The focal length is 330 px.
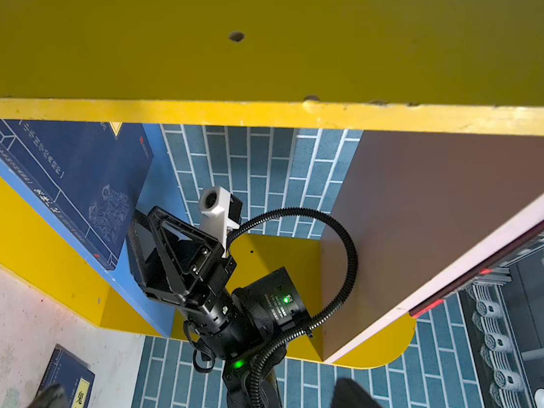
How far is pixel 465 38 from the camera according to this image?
5.59 inches

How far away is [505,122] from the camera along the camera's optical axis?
13.1 cm

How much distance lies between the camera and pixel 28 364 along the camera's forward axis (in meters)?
0.376

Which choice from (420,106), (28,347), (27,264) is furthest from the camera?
(28,347)

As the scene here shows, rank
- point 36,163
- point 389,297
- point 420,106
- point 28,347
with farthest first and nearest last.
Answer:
point 28,347 > point 389,297 > point 36,163 > point 420,106

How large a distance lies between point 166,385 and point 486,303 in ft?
2.793

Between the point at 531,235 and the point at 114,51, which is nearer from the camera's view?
the point at 114,51

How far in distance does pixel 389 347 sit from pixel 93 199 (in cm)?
50.2

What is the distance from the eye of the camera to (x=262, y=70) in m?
0.134

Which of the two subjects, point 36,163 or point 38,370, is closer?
point 36,163

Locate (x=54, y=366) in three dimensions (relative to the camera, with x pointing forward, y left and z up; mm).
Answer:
(421, 309, -217)

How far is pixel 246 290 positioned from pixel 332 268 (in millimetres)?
211

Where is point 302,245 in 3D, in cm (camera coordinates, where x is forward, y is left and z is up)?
(64.3, -4.7, -7.3)

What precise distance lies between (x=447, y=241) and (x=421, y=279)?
0.039 metres

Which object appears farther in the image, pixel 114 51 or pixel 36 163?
pixel 36 163

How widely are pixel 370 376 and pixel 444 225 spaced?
77.0cm

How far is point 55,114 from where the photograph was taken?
129 millimetres

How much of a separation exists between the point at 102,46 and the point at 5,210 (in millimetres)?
274

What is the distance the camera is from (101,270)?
284 millimetres

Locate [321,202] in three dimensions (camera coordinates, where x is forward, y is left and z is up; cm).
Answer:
(79.1, -10.0, 0.4)

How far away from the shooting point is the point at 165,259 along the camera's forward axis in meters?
0.275

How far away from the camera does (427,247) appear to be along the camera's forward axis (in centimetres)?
26.0

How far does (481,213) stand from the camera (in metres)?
0.205
